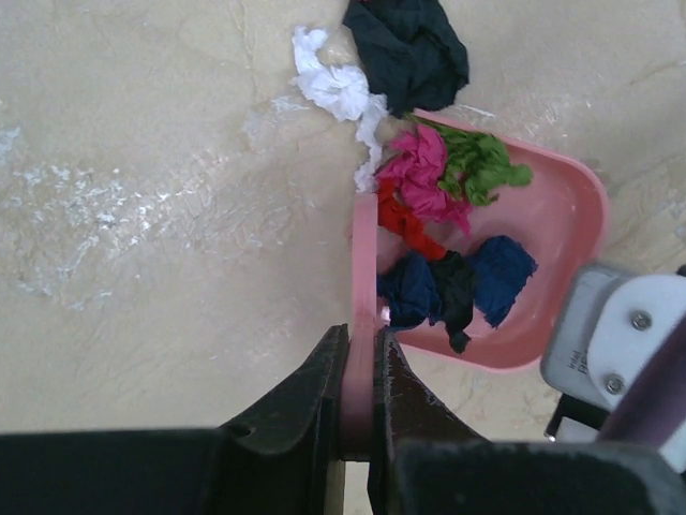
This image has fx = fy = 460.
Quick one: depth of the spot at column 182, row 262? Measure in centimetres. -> The camera is 28.5 cm from the spot at column 182, row 262.
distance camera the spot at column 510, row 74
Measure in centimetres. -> The depth is 26.1 cm.
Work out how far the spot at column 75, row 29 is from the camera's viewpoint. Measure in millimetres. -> Around 243 mm.
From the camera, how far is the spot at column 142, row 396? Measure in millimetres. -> Its depth is about 313 mm.
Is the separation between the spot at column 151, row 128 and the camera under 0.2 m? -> No.
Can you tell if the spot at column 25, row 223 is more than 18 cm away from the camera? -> Yes.
